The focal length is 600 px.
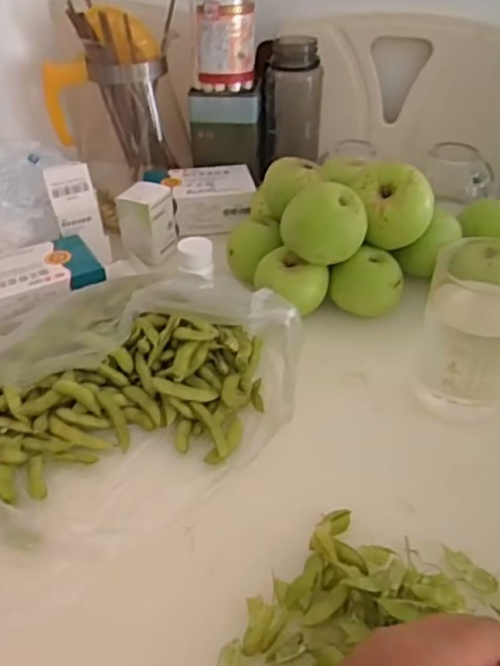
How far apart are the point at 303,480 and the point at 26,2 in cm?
67.5

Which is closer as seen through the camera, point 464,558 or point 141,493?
point 464,558

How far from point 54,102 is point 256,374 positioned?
466 mm

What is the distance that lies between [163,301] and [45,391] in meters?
0.122

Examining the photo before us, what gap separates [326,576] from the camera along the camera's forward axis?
0.365 meters

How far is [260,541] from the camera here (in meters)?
0.406

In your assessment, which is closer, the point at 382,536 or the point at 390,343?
the point at 382,536

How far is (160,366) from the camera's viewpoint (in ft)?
1.644

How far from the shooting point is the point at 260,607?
0.354 m

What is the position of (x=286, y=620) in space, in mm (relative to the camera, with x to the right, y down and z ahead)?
(21, 168, 349)

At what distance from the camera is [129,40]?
2.289 feet

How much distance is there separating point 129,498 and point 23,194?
403 mm

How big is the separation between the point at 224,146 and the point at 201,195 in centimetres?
9.5

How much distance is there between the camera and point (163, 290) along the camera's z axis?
45.7 centimetres

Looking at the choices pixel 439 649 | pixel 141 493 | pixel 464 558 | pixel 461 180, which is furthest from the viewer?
pixel 461 180

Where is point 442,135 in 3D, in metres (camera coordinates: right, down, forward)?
(0.249, -0.256, 0.793)

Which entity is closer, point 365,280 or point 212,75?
point 365,280

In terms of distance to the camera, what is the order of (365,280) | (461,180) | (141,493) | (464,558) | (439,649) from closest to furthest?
(439,649) → (464,558) → (141,493) → (365,280) → (461,180)

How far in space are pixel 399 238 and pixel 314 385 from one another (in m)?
0.178

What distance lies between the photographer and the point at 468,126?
0.776 meters

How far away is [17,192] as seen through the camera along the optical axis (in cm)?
66.6

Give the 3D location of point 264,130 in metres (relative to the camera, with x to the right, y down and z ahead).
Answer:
(0.018, -0.255, 0.767)

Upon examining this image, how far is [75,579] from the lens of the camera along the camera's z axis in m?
0.361
